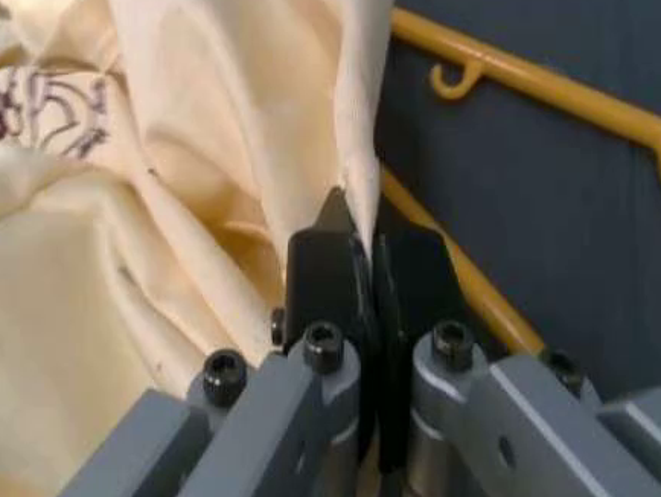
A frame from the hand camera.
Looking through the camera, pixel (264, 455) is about seven centimetres away.
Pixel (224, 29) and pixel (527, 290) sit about fourteen centimetres from each other.
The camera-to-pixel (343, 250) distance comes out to twelve centimetres.
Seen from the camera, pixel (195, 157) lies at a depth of sixteen centimetres.
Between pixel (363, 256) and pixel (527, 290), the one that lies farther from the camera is pixel (527, 290).
